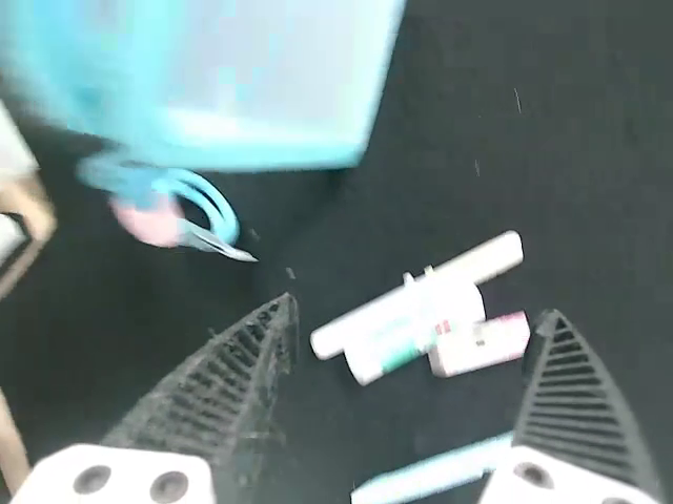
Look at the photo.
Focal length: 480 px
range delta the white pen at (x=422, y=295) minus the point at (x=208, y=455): 19.2 centimetres
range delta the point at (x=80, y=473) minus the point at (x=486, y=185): -22.3 centimetres
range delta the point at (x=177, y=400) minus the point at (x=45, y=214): -15.1 centimetres
